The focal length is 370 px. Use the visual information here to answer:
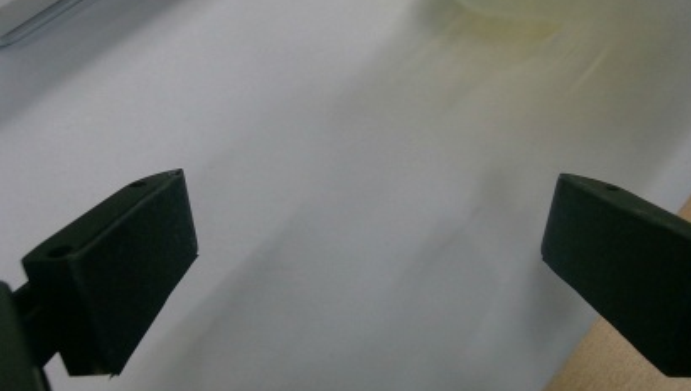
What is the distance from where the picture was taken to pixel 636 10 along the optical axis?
148mm

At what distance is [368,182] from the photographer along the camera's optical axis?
0.129 m

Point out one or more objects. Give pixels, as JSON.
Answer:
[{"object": "bowl", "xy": [508, 5]}]

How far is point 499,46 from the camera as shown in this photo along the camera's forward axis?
14.7 centimetres

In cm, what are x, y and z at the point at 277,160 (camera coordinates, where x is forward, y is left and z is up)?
(13.5, 2.5, 1.3)

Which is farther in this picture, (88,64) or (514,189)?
(88,64)

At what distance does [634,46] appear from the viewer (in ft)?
0.466

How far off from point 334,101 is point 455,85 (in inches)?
1.88

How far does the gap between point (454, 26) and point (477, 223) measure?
8.7 cm

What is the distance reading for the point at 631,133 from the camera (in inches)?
5.06

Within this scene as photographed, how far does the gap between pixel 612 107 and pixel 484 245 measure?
0.074 metres

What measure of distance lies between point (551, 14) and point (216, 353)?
0.591 ft

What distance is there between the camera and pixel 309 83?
14.8cm

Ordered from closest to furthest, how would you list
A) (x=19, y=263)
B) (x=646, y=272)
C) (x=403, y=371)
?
(x=646, y=272)
(x=403, y=371)
(x=19, y=263)

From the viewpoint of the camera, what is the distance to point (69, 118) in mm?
151

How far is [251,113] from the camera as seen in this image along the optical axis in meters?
0.144

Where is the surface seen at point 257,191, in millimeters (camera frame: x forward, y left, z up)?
(131, 32, 2)

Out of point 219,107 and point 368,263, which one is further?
point 219,107
